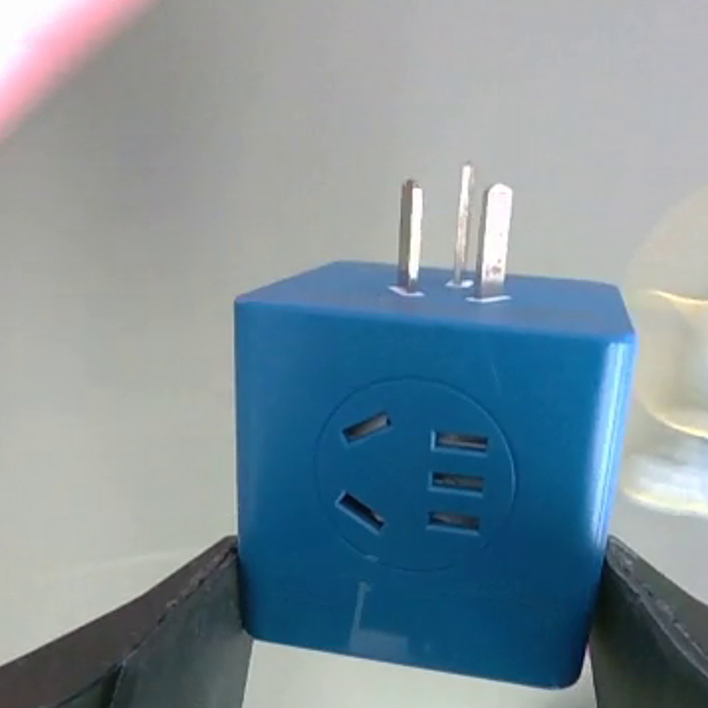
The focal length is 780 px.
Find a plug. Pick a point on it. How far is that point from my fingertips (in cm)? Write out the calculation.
Where the fingertips would meet: at (417, 553), depth ≈ 14.9 cm
Plug: at (431, 413), depth ≈ 11.2 cm
Ahead = object depth - fingertip depth = 11.2 - 14.9 = -3.7 cm
Right of the fingertips ≈ 0.2 cm
Down from the fingertips ≈ -2.5 cm
Straight-line distance = sqrt(ahead^2 + right^2 + down^2) = sqrt((-3.7)^2 + 0.2^2 + (-2.5)^2) = 4.5 cm
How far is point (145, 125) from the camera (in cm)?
25.5
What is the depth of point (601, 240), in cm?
42.1
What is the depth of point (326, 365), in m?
0.113
